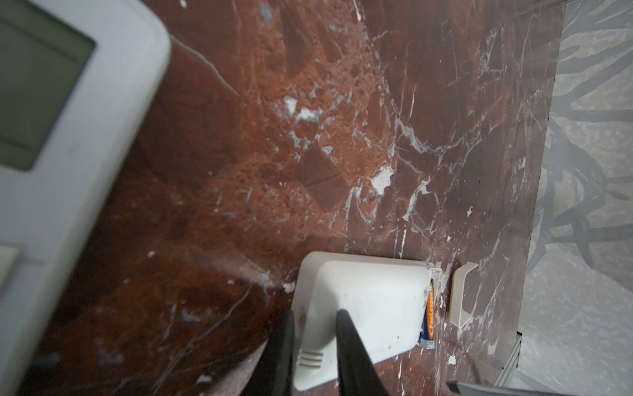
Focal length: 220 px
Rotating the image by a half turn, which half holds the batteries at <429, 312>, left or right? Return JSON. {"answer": "left"}
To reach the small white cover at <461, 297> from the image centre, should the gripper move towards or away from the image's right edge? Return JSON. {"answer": "towards"}
